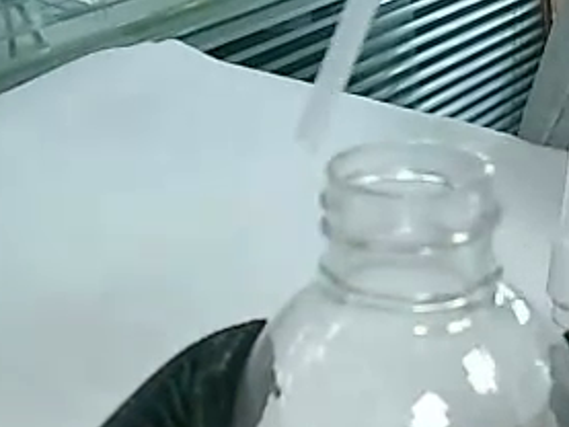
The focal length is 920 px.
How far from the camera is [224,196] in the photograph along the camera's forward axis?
24.94 inches

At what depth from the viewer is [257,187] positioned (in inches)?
25.31

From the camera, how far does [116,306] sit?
1.720 ft

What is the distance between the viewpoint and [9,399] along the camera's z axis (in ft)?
1.508

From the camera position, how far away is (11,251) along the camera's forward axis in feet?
1.931

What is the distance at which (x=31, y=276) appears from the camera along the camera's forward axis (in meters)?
0.561

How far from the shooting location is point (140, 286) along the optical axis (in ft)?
1.779

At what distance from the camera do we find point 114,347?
491 mm

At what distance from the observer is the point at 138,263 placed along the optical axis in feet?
1.852
